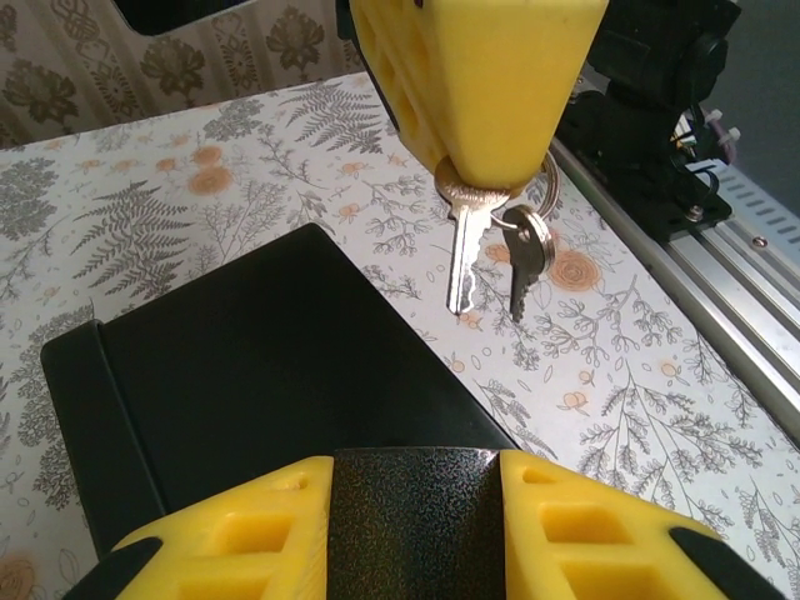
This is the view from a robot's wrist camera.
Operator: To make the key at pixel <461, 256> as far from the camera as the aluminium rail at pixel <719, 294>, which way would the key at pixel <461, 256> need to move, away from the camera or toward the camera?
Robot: Away from the camera
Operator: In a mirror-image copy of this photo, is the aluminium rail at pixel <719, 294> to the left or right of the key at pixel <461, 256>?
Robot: Left
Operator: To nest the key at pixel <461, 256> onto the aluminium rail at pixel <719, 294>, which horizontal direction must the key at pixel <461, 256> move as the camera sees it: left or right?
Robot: Right
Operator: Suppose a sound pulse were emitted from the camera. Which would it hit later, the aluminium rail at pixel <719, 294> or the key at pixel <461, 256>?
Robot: The aluminium rail
